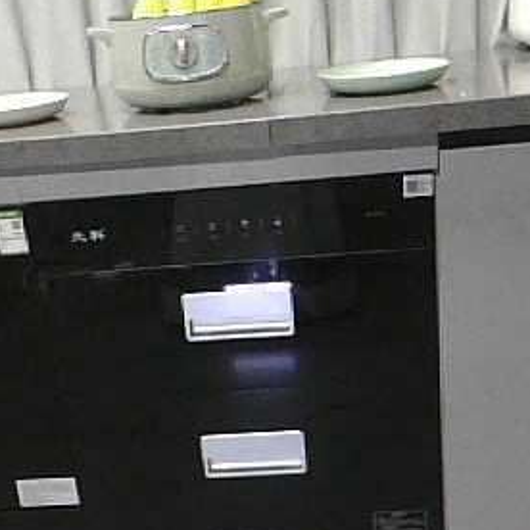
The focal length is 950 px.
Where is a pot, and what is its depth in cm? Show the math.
Location: (189, 58)
Endpoints: (111, 66), (270, 51)
Span in the image = √((270 - 111)² + (66 - 51)²) = 160 px
Actual span ≈ 23.4 cm
Distance from the camera = focal length · actual span / span in the image = 950 · 23.4 / 160 = 138.9 cm
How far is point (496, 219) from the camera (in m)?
1.315
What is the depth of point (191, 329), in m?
1.416
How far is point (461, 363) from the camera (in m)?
1.408
